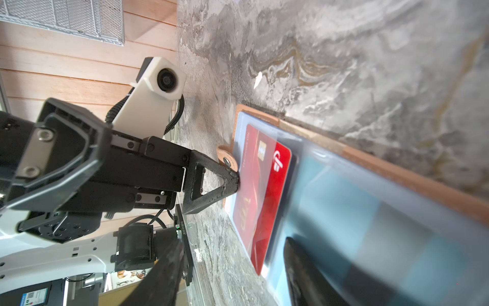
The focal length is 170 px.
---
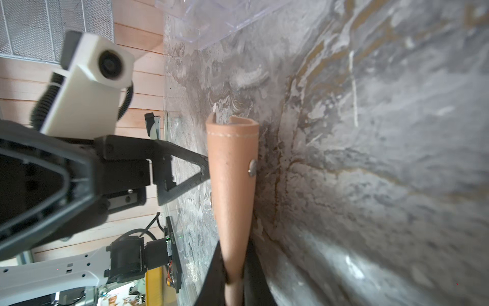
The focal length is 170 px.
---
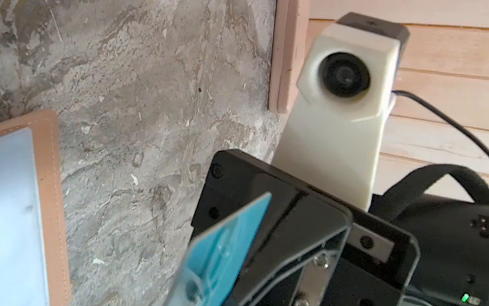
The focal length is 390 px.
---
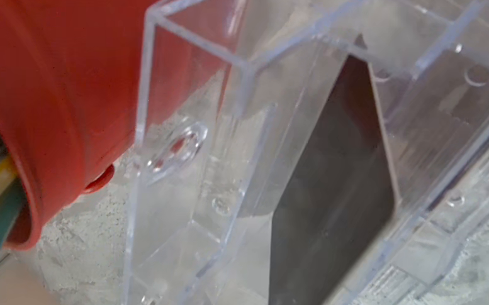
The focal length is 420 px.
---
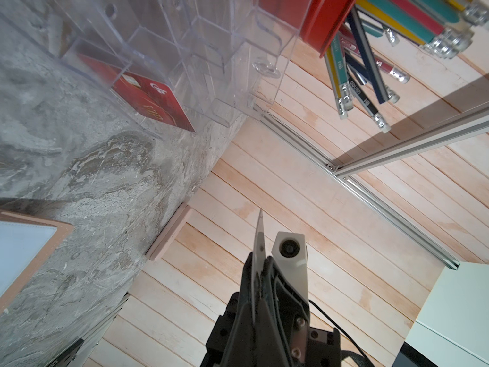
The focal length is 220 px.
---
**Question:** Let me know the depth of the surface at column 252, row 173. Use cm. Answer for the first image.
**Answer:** 12.2 cm

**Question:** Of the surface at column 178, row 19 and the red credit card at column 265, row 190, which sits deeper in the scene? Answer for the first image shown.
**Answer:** The surface at column 178, row 19

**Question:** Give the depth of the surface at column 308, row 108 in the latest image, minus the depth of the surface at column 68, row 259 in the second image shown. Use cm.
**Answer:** 28.5 cm

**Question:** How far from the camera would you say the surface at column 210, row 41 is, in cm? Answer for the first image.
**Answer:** 22.6 cm

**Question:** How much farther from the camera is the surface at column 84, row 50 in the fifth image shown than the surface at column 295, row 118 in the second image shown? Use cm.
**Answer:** 4.5 cm

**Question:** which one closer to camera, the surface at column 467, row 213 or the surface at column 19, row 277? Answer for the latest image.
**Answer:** The surface at column 19, row 277

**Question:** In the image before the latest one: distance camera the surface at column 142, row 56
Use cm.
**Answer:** 13.2 cm

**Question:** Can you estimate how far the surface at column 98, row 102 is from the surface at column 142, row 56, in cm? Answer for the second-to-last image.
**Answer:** 2.1 cm

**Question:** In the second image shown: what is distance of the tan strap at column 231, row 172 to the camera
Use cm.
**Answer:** 6.3 cm

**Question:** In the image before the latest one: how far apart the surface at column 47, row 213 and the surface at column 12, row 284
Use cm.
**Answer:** 60.5 cm

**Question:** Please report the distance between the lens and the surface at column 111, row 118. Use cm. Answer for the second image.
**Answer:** 15.4 cm

